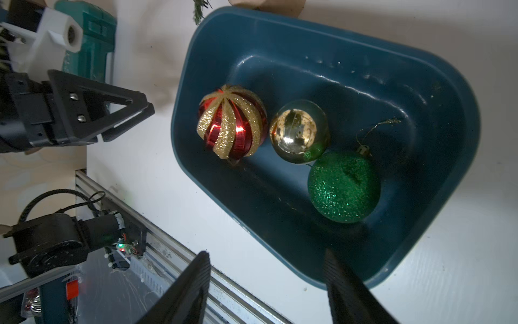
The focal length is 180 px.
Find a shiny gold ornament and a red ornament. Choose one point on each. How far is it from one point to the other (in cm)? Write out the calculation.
Shiny gold ornament: at (299, 128), depth ≈ 14.9 cm
Red ornament: at (232, 123), depth ≈ 16.9 cm
Difference in the image plane ≈ 5.9 cm
Depth difference = 16.9 - 14.9 = 2.0 cm
Distance = √(difference in the image plane² + depth difference²) = √(5.9² + 2.0²) = 6.2 cm
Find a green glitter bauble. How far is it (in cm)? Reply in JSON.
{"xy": [344, 186], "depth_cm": 14.2}
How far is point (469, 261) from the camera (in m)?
0.148
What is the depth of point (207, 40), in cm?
19.0
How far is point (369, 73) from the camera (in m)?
0.148
